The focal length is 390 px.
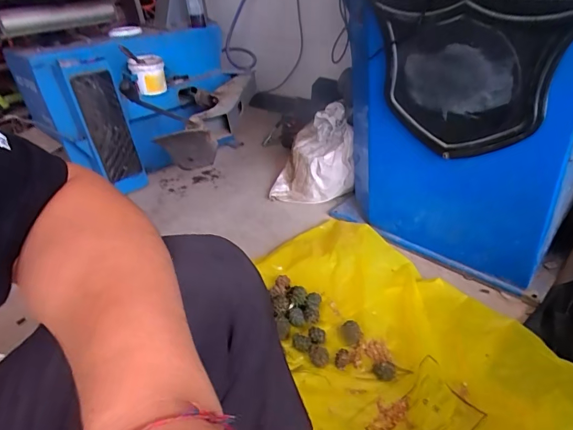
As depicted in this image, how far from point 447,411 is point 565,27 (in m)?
0.69

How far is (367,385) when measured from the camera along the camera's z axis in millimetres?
763

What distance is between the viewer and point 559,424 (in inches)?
23.30

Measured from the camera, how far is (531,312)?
86.8cm

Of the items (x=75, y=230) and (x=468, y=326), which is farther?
(x=468, y=326)

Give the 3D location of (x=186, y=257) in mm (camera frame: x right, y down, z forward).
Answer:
(-82, 35, 333)

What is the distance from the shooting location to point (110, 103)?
137.2 centimetres

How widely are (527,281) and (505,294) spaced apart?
61 millimetres

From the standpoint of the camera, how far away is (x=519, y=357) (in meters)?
0.74

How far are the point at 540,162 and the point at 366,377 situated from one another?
1.849 ft

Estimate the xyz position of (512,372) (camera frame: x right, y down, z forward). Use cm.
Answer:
(43.7, 30.4, 72.0)

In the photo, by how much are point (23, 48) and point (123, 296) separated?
1.46 metres

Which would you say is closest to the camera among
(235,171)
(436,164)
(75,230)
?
(75,230)

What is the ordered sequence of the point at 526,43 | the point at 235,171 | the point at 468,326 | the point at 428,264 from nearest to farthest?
1. the point at 526,43
2. the point at 468,326
3. the point at 428,264
4. the point at 235,171

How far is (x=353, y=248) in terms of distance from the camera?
3.499 ft

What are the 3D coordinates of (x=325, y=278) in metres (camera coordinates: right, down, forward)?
(0.101, 0.164, 0.998)

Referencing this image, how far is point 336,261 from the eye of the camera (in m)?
1.03

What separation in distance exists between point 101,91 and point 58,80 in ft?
0.40

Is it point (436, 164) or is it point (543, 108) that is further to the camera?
point (436, 164)

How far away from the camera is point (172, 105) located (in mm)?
1630

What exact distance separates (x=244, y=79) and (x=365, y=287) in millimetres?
1057

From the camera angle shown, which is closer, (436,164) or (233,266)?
(233,266)

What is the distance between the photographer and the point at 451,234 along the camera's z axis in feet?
3.37
